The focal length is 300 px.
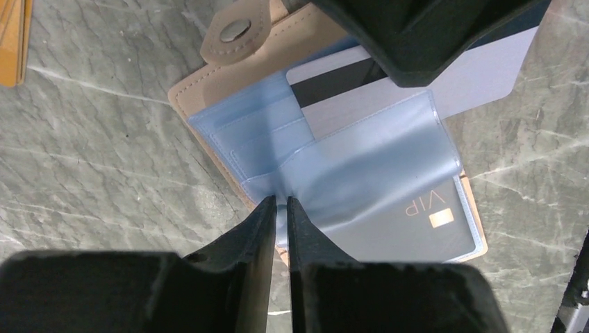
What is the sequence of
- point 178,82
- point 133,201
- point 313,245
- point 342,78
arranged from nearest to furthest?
point 313,245 → point 342,78 → point 178,82 → point 133,201

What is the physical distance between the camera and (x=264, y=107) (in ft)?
0.398

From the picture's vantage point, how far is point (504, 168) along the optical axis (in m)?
0.150

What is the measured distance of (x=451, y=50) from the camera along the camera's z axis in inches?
3.49

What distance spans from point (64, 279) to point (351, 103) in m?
0.105

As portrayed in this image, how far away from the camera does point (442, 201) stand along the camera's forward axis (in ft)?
0.489

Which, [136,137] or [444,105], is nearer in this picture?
[444,105]

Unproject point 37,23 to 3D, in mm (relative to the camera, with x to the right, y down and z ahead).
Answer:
(-104, -59, 120)

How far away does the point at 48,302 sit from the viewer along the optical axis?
0.031 m

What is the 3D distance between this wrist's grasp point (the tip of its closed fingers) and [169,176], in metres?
0.058

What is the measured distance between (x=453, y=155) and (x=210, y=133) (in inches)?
4.21

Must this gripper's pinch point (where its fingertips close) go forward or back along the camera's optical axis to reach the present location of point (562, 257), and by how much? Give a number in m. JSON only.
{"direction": "forward", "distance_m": 0.026}

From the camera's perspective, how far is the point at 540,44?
12.5 centimetres

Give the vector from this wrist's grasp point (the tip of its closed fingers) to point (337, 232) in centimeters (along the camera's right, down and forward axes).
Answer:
(2.9, 1.6, 0.6)

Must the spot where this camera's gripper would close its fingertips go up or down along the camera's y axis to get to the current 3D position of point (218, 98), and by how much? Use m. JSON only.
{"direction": "up", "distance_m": 0.048}

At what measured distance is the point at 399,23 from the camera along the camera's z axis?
0.076 meters

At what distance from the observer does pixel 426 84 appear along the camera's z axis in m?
0.106

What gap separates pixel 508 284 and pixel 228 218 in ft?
0.581

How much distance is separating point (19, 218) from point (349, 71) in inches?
7.41

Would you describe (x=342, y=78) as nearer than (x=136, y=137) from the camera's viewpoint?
Yes

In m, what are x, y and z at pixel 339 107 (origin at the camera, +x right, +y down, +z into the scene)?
(0.018, -0.024, 0.119)

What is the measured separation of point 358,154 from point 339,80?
0.037 metres

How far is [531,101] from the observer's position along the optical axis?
0.443ft

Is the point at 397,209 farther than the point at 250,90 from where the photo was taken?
Yes

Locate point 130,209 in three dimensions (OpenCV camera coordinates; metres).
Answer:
(-0.087, 0.022, 0.159)

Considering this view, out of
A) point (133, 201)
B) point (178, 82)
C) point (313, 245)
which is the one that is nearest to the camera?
point (313, 245)
